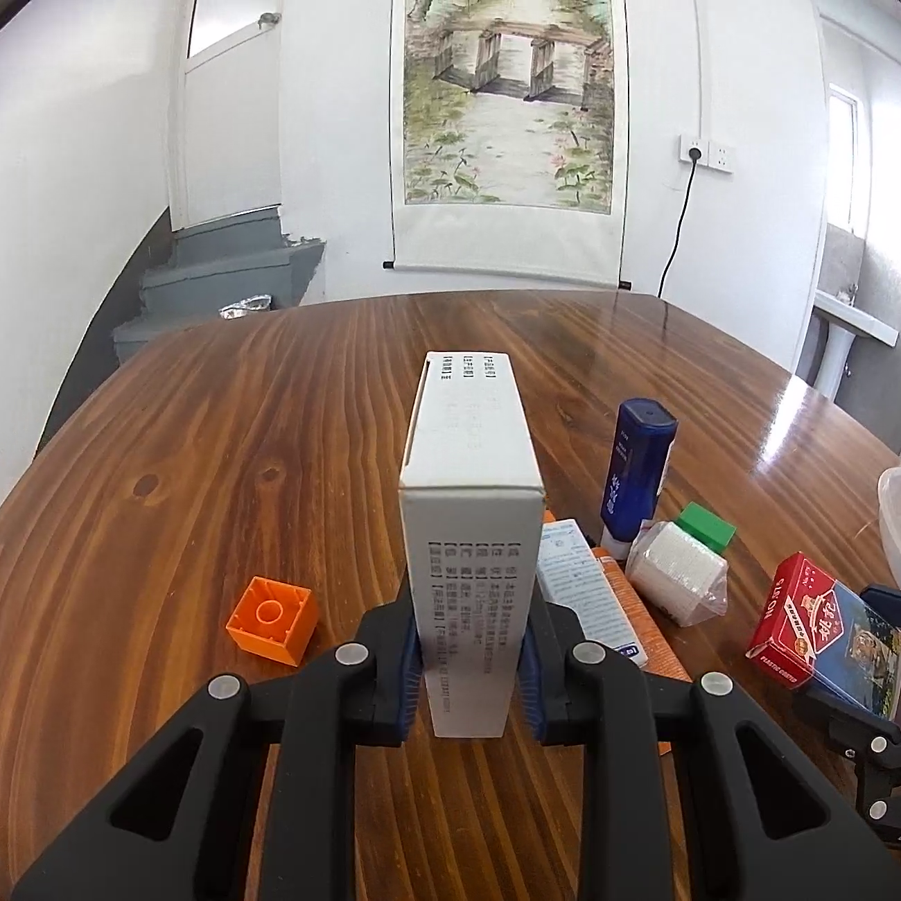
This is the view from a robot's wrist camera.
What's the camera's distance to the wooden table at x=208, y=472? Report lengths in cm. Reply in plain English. The range from the camera to the wooden table at x=208, y=472 is 27.7 centimetres.
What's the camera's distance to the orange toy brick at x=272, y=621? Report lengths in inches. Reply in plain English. Along the camera's viewing axis, the orange toy brick at x=272, y=621 is 6.6 inches out.
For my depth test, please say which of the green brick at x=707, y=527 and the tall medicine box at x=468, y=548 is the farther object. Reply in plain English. As for the green brick at x=707, y=527 and the tall medicine box at x=468, y=548, the farther away is the green brick.
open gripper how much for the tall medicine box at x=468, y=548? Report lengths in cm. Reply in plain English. The tall medicine box at x=468, y=548 is approximately 2.3 centimetres in width.
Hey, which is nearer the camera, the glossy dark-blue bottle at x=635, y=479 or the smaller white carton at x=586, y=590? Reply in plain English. Between the smaller white carton at x=586, y=590 and the glossy dark-blue bottle at x=635, y=479, the nearer to the camera turns out to be the smaller white carton.
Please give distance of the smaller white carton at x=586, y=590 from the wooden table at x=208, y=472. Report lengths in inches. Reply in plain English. A straight line from the smaller white carton at x=586, y=590 to the wooden table at x=208, y=472 would be 10.7 inches long.
